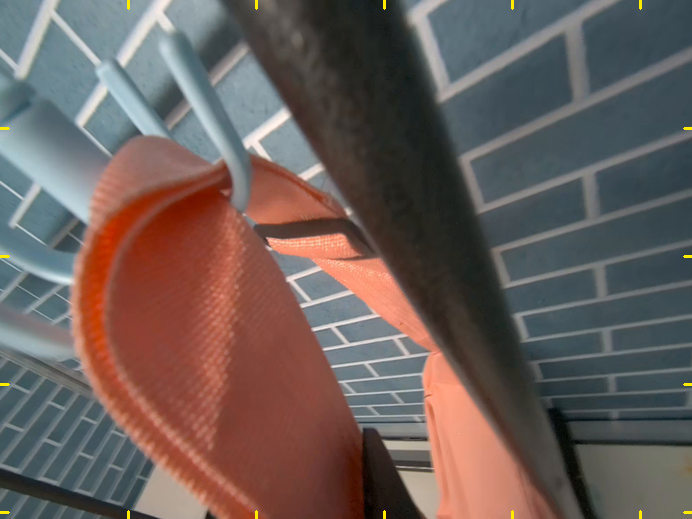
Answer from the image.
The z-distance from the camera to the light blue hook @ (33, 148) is six centimetres.
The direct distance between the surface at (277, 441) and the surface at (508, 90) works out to twenty centimetres.
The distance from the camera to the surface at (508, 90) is eighteen centimetres.
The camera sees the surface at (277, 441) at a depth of six centimetres.
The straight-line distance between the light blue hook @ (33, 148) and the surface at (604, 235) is thirty centimetres.
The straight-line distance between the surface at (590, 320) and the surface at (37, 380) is one hundred four centimetres.
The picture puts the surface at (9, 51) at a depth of twenty centimetres.
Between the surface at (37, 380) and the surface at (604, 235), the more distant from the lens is the surface at (37, 380).
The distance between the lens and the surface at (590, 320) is twenty-eight centimetres.
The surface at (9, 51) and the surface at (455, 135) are thirty-two centimetres apart.
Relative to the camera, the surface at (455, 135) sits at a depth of twenty centimetres.
